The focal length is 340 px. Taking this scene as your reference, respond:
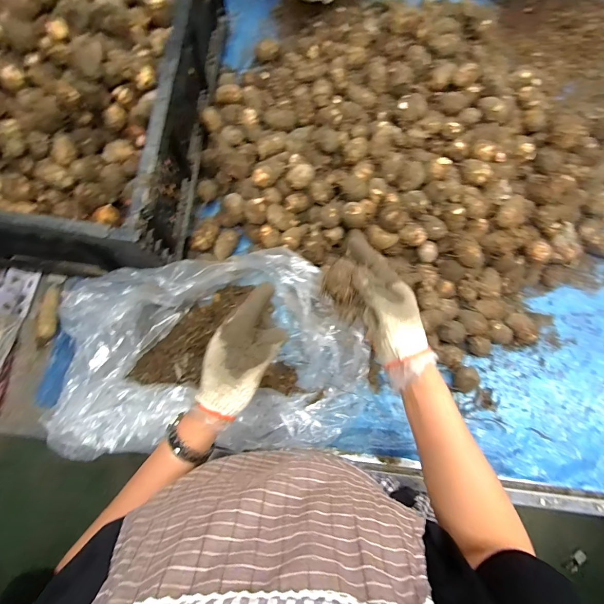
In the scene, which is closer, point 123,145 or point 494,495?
point 494,495

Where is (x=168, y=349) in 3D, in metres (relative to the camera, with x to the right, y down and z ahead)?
(-0.222, 0.079, 0.557)

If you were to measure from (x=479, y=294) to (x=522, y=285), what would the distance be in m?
0.088

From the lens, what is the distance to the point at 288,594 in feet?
0.704

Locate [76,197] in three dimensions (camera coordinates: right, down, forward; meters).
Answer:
(-0.346, -0.159, 0.514)

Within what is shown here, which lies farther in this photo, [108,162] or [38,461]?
[38,461]

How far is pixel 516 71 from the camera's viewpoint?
0.629 meters

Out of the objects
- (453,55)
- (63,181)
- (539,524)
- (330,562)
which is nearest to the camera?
(330,562)

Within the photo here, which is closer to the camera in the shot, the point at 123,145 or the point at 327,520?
the point at 327,520

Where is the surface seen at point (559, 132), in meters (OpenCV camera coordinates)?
(0.431, -0.283, 0.561)

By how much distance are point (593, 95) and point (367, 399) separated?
751 mm

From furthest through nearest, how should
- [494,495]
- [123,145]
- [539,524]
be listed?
[539,524], [123,145], [494,495]

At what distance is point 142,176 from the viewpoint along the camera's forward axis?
0.416 metres

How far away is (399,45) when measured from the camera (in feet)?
2.043

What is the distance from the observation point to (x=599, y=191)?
1.790 ft

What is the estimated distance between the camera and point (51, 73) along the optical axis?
1.777 feet

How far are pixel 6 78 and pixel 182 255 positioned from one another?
35.4 cm

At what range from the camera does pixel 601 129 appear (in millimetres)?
612

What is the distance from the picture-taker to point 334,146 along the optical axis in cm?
56.9

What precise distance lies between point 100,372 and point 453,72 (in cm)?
77.2

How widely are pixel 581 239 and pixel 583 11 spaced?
0.508 meters

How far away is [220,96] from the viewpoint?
63.0cm

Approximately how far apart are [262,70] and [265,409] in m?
0.675
